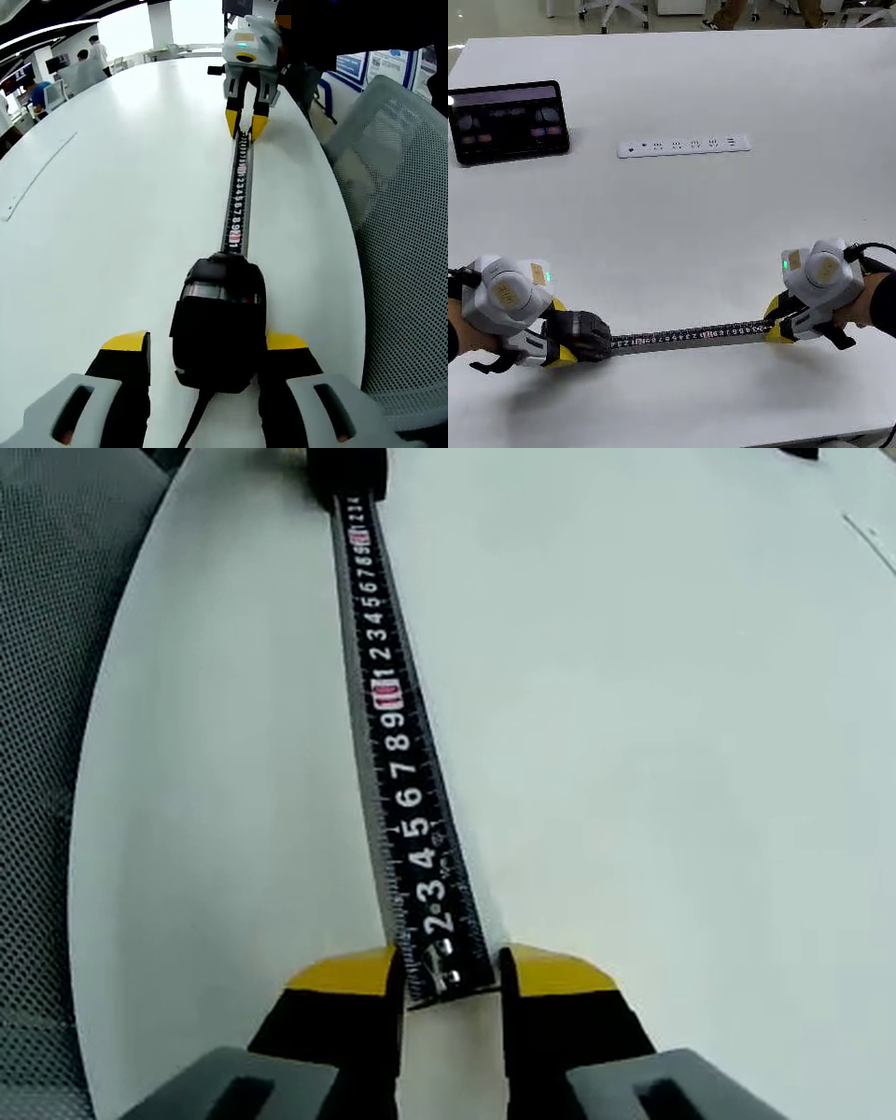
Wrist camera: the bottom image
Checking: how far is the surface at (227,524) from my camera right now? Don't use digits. twenty-two centimetres
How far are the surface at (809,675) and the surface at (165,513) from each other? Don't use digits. forty-one centimetres
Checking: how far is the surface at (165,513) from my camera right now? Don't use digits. twenty-four centimetres
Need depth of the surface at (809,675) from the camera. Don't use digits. seventeen centimetres
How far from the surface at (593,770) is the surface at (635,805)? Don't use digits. two centimetres
